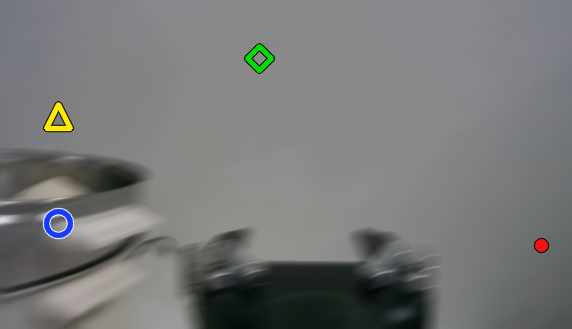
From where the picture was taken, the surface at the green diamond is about 0.573m away.
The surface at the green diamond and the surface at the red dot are 0.601m apart.
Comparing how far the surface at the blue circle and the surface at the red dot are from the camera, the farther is the surface at the red dot.
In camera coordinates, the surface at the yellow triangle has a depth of 0.695m.
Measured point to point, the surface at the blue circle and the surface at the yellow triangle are 0.599m apart.
